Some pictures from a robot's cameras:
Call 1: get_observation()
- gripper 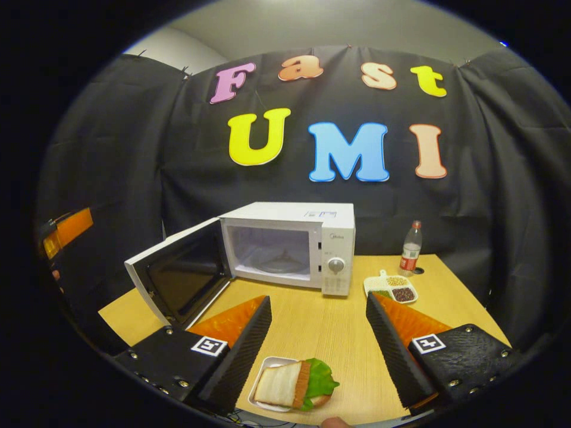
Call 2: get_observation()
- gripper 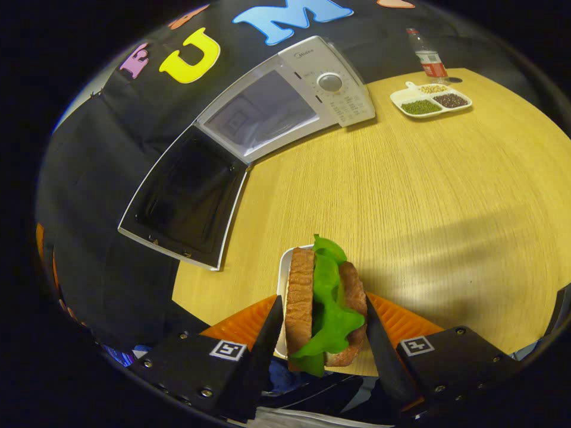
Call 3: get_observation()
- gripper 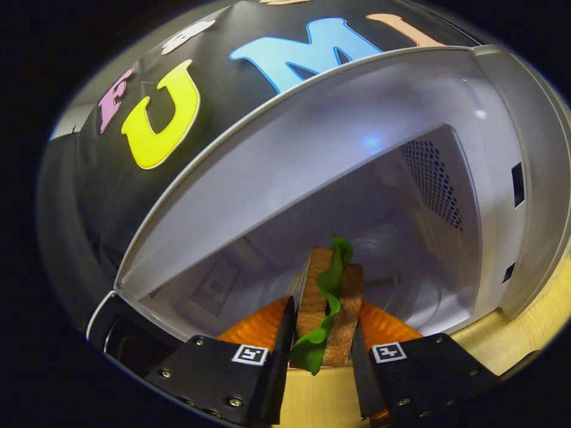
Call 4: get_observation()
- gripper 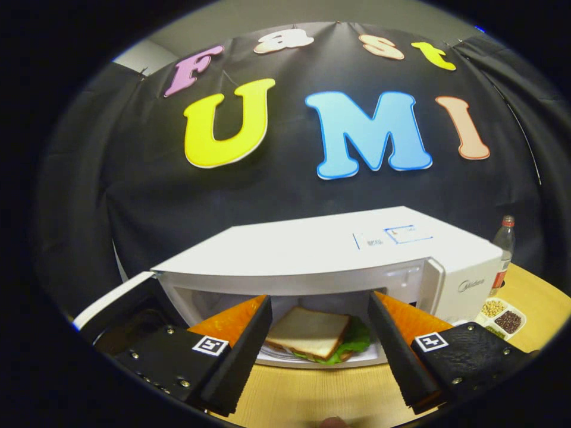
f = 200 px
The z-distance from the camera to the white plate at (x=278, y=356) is 22.2 cm.
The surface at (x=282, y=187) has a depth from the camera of 48.7 cm.
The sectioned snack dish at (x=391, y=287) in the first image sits 47.8 cm from the camera.
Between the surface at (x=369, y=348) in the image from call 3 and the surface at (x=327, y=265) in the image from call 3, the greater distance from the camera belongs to the surface at (x=327, y=265) in the image from call 3.
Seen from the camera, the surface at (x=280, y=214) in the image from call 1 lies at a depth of 57.2 cm.
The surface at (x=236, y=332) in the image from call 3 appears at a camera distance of 8.5 cm.
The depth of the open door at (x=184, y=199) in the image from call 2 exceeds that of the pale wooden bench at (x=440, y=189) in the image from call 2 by 18.8 cm.
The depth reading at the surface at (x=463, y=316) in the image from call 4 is 10.8 cm.
